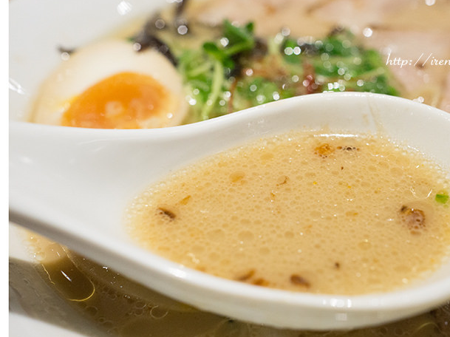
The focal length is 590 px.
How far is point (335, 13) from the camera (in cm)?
21.9
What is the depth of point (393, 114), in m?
0.14
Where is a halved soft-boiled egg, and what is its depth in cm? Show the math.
Position in the image: (112, 90)
Opposite edges: (38, 93), (182, 87)
Apparent size = sqrt((182 - 38)^2 + (93 - 87)^2) = 144 px
Real size ≈ 4.4 cm
Distance from the camera = focal length * real size / apparent size = 590 * 4.4 / 144 = 18.0 cm
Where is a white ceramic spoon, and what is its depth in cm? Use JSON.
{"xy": [134, 160], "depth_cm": 13.7}
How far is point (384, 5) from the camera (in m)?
0.22
